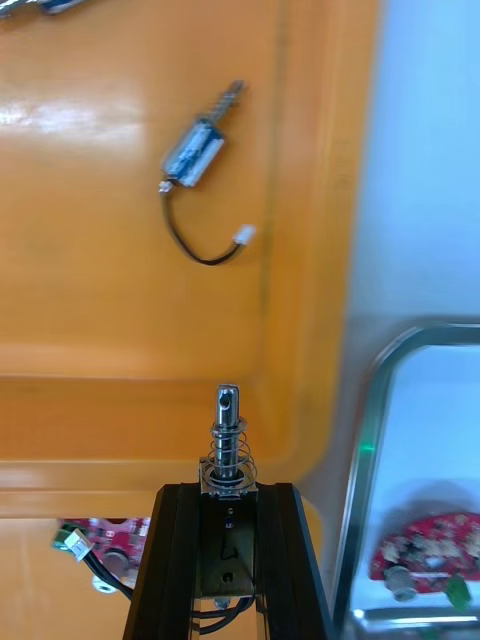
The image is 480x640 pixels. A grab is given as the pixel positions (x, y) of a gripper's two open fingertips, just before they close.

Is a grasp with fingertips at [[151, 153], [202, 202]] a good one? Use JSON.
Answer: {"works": true}

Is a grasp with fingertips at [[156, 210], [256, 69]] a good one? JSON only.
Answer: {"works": false, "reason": "blocked"}

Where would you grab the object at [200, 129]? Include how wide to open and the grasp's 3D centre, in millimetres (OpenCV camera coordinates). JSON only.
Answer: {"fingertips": [[191, 82], [202, 210]], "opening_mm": 57, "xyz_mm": [-16, -77, 187]}

